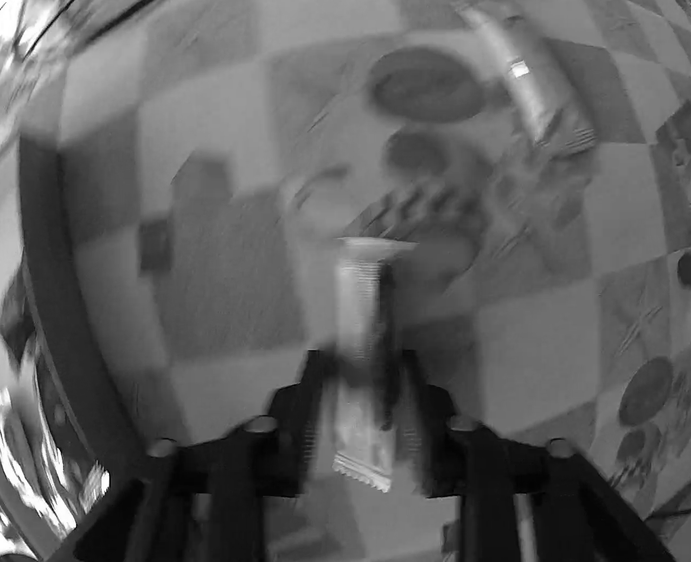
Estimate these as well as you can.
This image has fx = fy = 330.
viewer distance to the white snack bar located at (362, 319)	11.8 centimeters
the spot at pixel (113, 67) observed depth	11.7 centimeters
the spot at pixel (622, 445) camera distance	12.2 centimeters
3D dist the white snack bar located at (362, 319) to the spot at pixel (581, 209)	10.5 centimeters
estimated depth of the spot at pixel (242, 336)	12.2 centimeters
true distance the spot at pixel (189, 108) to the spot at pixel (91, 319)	10.7 centimeters
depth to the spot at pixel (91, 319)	12.5 centimeters
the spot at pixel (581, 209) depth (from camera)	11.5 centimeters
